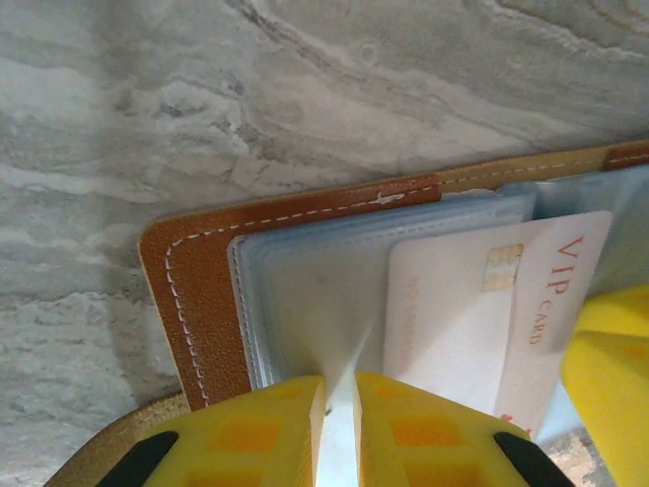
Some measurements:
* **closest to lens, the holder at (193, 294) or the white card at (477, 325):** holder
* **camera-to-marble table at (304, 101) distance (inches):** 3
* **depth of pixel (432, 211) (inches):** 3
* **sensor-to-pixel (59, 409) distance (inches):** 3
